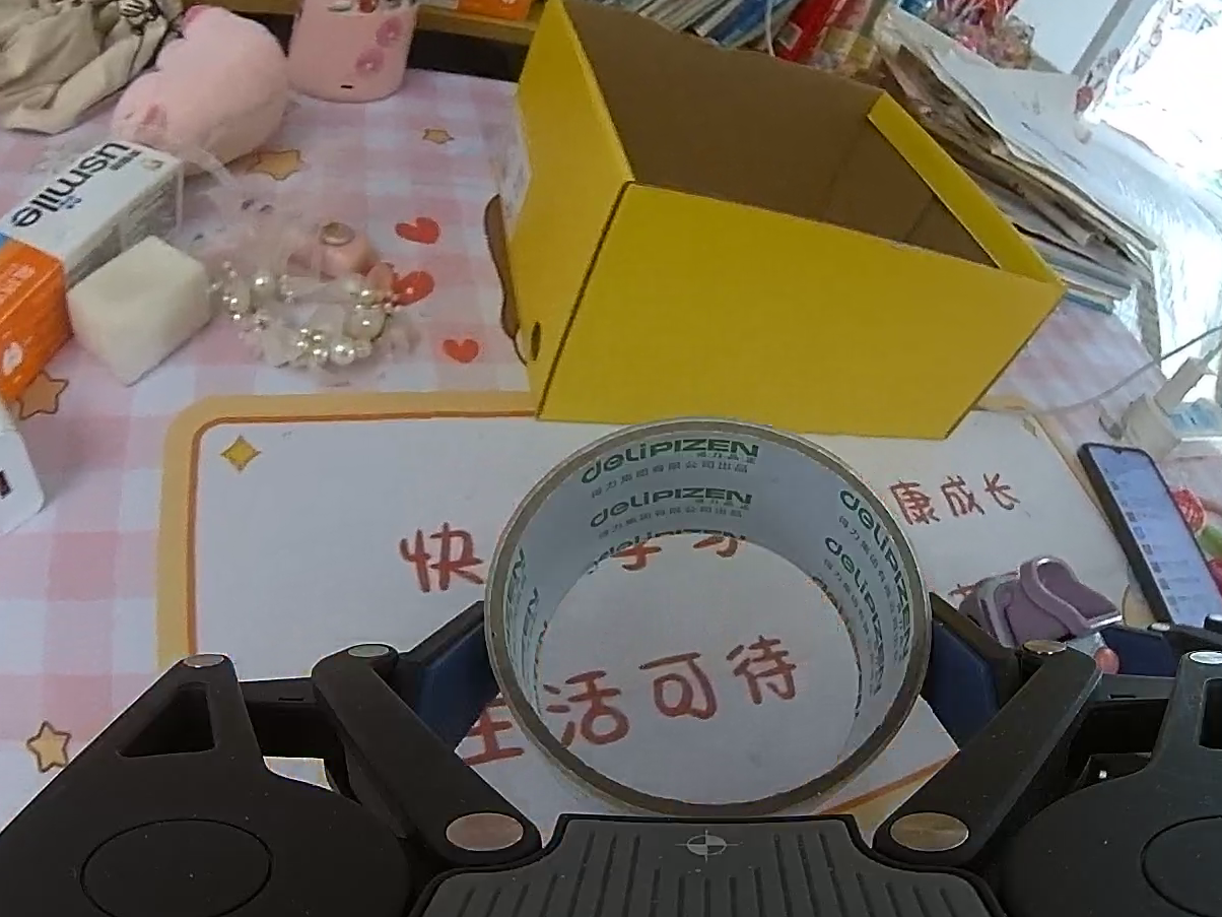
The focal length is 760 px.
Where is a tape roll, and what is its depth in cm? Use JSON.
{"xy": [766, 488], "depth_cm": 16.1}
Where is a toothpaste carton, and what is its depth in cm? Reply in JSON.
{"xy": [100, 200], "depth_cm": 23.3}
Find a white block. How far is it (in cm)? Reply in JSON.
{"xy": [146, 301], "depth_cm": 22.8}
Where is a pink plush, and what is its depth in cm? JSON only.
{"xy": [213, 94], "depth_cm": 28.8}
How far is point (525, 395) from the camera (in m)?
0.318
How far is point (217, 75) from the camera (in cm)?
28.9
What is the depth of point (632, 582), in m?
0.277
